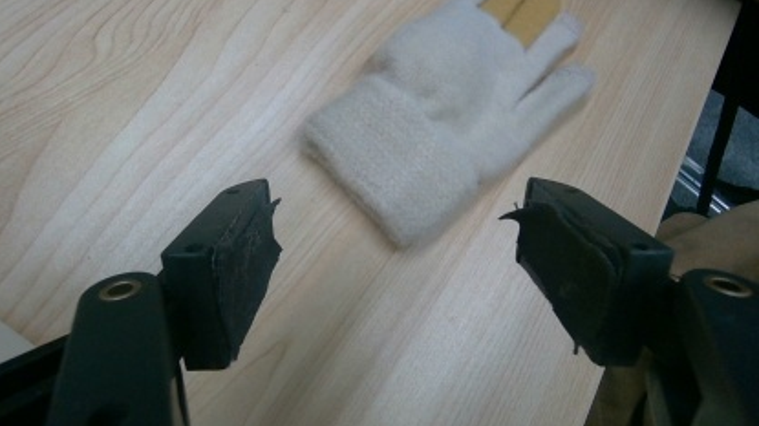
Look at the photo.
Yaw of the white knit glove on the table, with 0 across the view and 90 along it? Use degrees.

45 degrees

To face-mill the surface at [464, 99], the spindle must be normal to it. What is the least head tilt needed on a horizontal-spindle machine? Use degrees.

50 degrees

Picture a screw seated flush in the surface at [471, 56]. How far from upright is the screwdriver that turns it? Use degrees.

24 degrees

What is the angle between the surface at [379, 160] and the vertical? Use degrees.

83 degrees

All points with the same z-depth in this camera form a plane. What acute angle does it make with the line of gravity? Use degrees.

66 degrees

